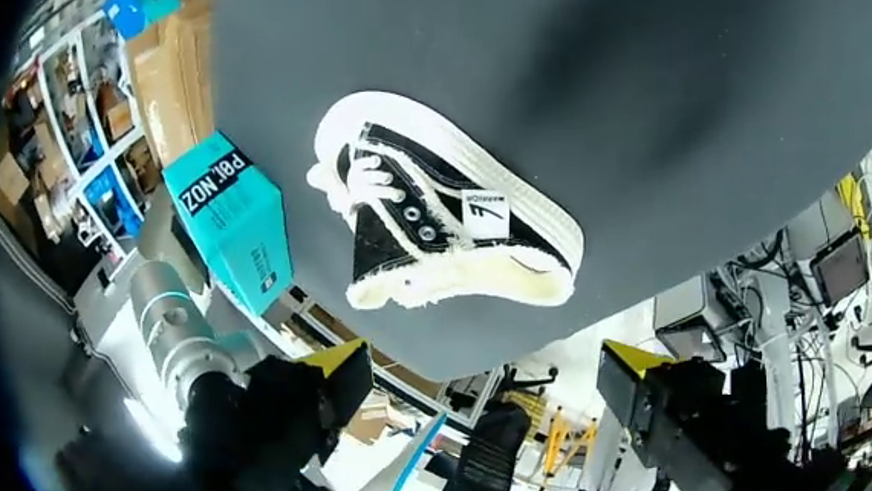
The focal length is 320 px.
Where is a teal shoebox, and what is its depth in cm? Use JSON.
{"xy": [230, 207], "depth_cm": 39.3}
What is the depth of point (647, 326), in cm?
141.7
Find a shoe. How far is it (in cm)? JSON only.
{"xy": [447, 225], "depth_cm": 21.1}
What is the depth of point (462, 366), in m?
0.576
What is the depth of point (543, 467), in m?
2.373
